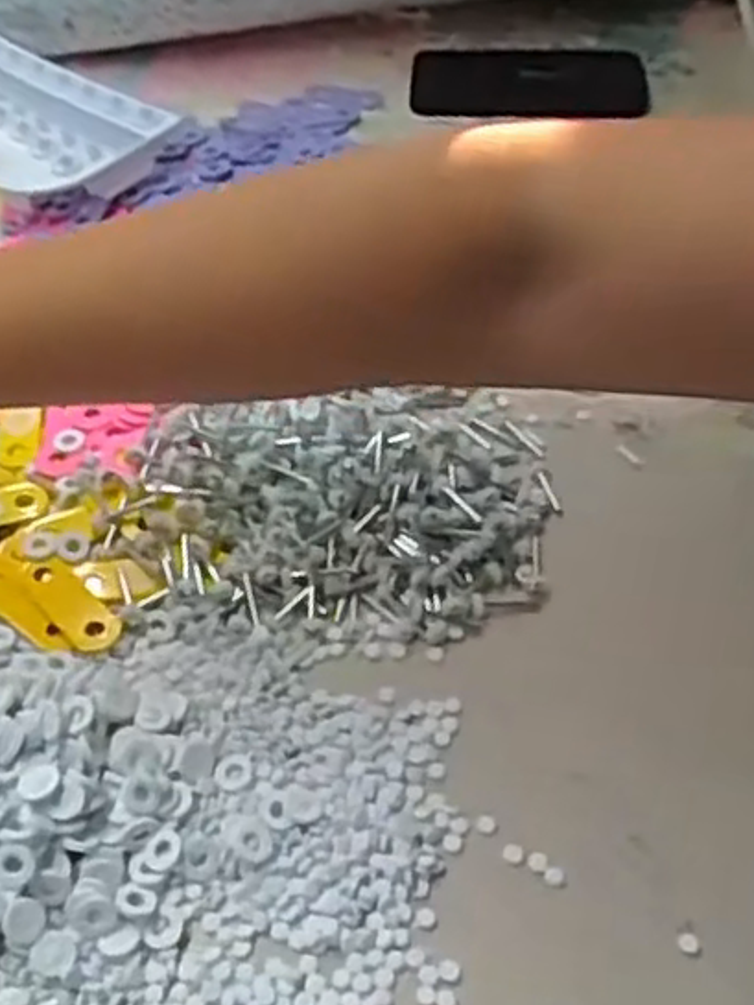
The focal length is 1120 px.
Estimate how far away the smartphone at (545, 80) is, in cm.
81.6
